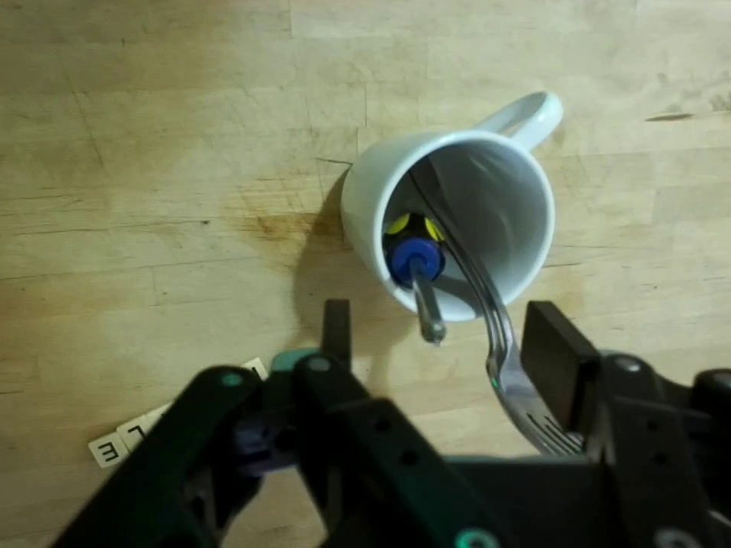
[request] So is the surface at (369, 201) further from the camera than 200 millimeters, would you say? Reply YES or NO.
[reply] YES
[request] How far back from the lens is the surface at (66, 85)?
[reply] 272 millimeters
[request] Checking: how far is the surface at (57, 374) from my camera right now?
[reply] 308 millimeters
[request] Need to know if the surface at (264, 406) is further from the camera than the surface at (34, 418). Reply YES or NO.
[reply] NO
